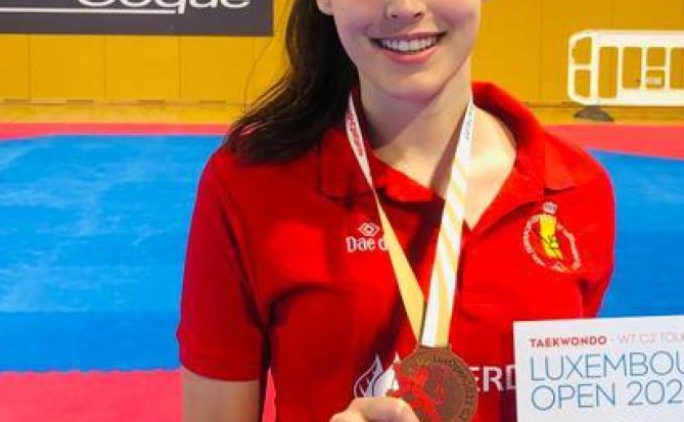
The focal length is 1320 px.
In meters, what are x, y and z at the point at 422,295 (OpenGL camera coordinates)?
(0.11, -0.11, -1.73)

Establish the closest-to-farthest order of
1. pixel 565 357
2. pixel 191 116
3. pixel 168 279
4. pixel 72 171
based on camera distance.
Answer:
pixel 565 357 → pixel 168 279 → pixel 72 171 → pixel 191 116

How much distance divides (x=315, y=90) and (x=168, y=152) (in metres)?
10.5

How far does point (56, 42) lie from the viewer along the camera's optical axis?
1711 centimetres

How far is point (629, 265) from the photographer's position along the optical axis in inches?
296

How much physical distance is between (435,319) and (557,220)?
317mm

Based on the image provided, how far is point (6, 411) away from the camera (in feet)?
16.7

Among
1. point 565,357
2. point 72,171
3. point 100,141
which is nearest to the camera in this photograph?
point 565,357

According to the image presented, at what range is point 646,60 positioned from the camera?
16.5 meters

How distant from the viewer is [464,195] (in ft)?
5.81

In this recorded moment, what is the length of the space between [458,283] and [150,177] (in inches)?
362

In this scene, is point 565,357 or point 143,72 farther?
point 143,72

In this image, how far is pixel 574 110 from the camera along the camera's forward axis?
16.7 meters

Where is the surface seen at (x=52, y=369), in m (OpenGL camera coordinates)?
(-1.20, -0.66, -5.61)

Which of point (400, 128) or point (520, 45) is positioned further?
point (520, 45)

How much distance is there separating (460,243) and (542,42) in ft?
51.8

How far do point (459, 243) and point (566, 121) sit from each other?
13863mm

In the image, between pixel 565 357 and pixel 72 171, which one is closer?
pixel 565 357

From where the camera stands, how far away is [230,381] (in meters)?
1.83

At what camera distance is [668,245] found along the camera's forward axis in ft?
26.5

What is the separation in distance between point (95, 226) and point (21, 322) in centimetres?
241

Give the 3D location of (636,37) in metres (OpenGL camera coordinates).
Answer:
(3.44, 2.03, -15.18)

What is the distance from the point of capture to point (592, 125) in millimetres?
14840
